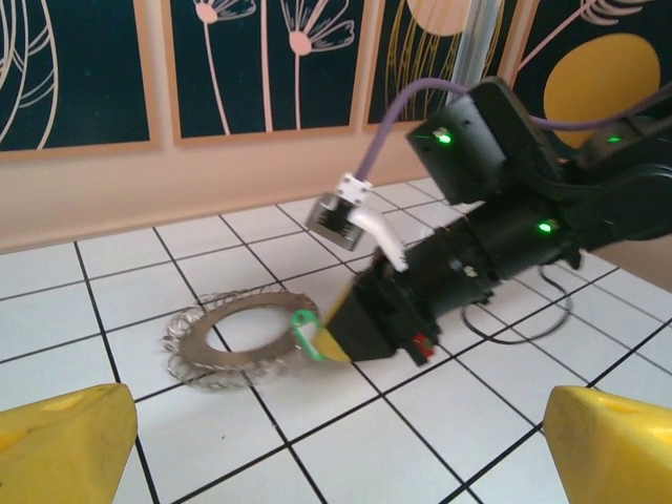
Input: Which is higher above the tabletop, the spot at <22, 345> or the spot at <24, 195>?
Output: spot at <24, 195>
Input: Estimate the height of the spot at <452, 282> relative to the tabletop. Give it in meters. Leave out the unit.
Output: 0.153
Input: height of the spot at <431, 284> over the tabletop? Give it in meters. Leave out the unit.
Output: 0.147
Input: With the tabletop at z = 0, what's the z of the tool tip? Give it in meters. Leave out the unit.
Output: 0.228
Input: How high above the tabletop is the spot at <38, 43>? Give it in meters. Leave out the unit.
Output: 0.231
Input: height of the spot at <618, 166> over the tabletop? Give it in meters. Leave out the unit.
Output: 0.246
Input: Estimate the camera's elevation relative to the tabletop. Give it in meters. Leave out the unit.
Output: 0.306
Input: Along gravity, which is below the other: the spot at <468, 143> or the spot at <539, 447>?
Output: spot at <539, 447>
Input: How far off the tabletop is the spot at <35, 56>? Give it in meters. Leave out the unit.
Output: 0.217
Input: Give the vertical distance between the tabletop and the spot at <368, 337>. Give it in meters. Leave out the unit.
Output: 0.097
